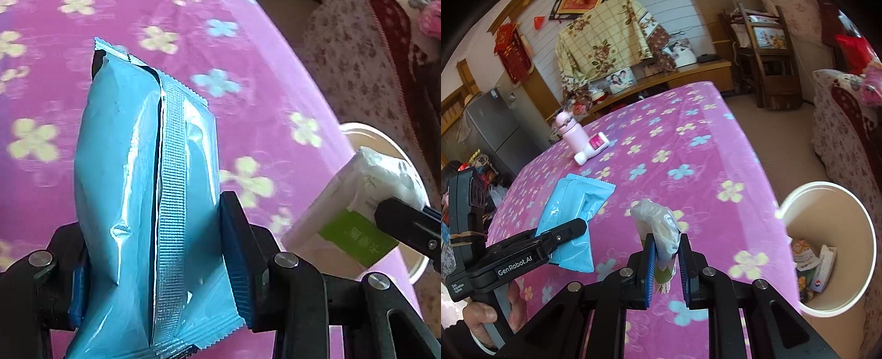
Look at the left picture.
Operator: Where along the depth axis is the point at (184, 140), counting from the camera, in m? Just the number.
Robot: 0.109
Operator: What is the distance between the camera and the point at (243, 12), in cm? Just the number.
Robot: 36.6
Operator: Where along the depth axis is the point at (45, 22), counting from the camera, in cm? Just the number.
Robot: 24.2
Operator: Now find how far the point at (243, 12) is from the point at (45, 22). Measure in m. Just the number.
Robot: 0.241
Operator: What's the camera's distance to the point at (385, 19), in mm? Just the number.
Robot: 661
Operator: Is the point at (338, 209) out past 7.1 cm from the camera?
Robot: Yes.
